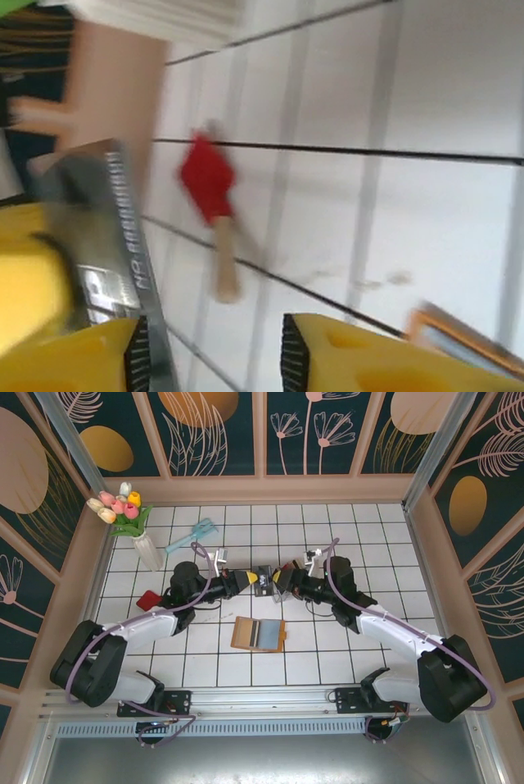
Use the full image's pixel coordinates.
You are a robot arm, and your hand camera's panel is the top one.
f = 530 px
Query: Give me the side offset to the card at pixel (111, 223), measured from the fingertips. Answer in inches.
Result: 0.8 to the left
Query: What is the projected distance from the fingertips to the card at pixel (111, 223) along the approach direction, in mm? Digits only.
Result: 20
